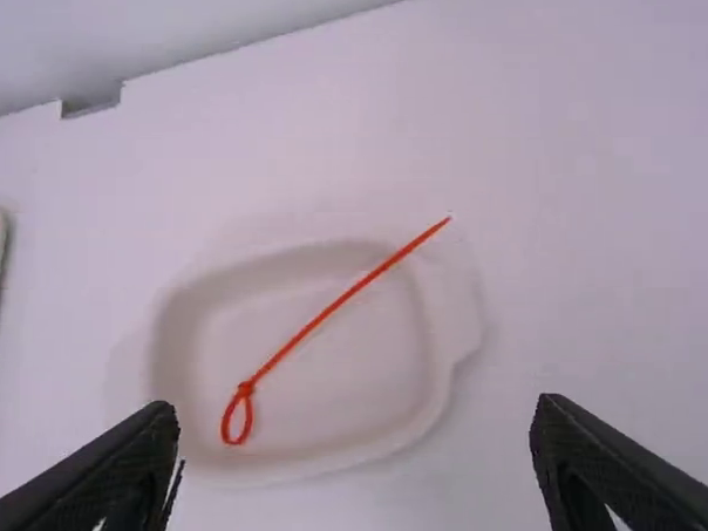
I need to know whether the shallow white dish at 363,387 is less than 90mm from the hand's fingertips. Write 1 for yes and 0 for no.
0
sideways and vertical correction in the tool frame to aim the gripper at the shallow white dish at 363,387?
right: 6mm, then down: 136mm
